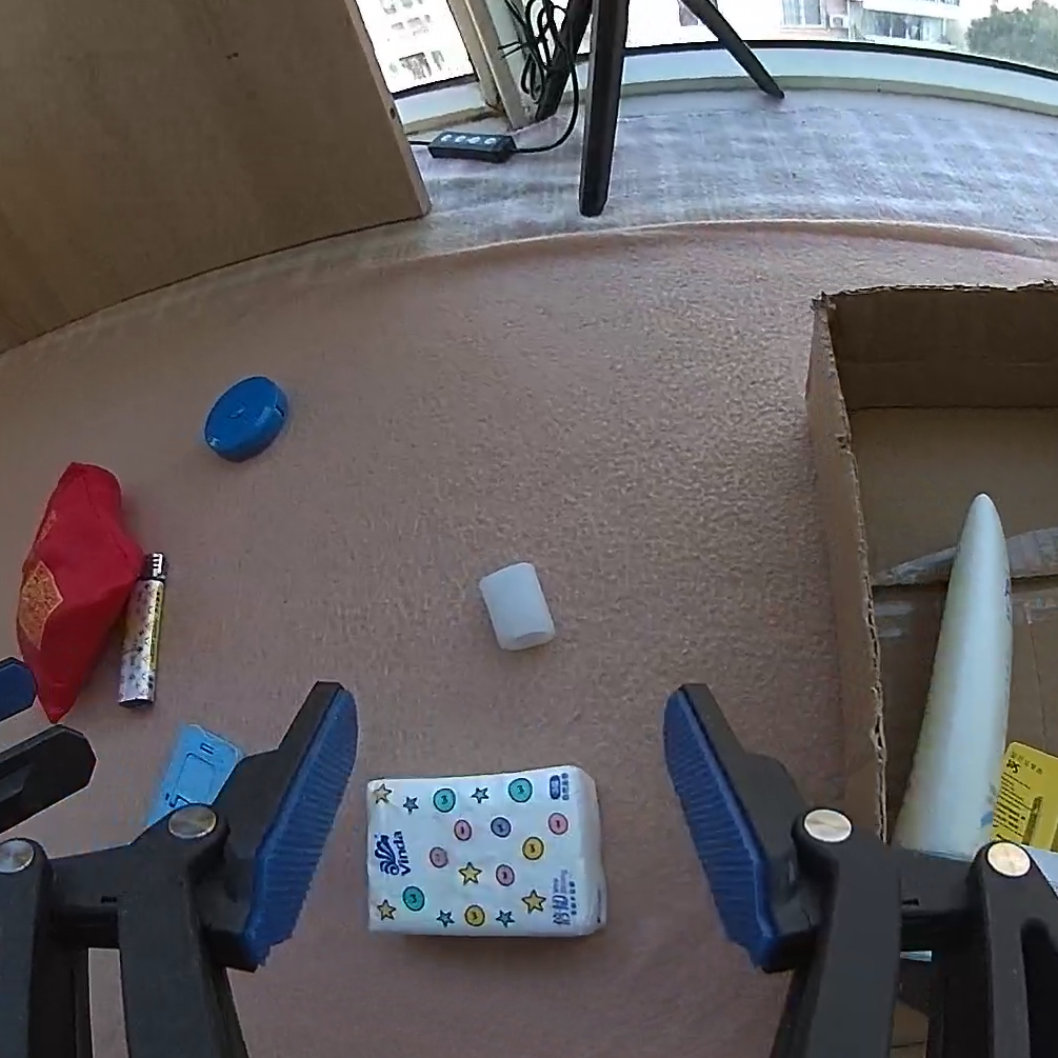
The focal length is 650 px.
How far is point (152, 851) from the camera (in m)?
0.064
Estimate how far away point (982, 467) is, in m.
0.208
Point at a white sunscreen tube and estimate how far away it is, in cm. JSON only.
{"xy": [962, 673], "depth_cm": 15.1}
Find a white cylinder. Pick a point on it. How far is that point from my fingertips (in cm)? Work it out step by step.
Where the fingertips would meet: pixel (513, 708), depth ≈ 12.9 cm
White cylinder: pixel (518, 607), depth ≈ 23.5 cm
Ahead = object depth − fingertip depth = 23.5 − 12.9 = 10.6 cm
Right of the fingertips ≈ 0.3 cm
Down from the fingertips ≈ -0.8 cm
Total distance = √(ahead² + right² + down²) = √(10.6² + 0.3² + (-0.8)²) = 10.6 cm
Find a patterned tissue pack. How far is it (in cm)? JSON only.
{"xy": [485, 851], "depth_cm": 18.1}
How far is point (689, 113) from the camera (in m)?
0.376
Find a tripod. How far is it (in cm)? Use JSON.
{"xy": [610, 51], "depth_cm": 28.0}
